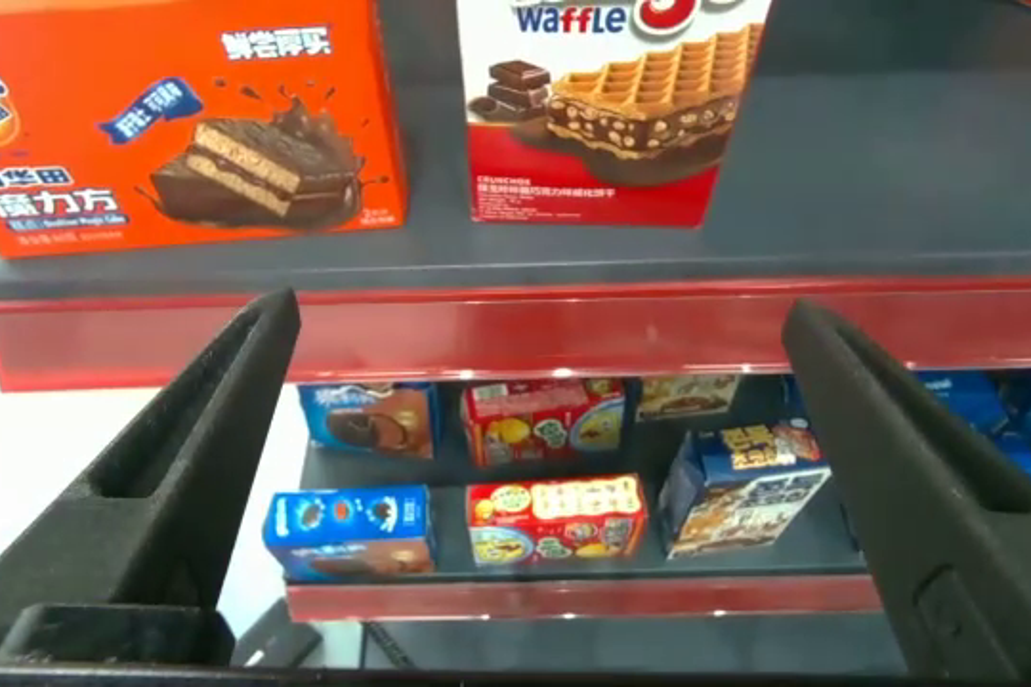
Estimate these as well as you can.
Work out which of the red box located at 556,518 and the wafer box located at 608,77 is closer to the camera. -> The wafer box
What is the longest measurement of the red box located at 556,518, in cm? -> 14.3 cm
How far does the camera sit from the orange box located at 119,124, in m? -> 0.212 m
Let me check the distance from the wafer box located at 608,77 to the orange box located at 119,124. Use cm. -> 16.6 cm
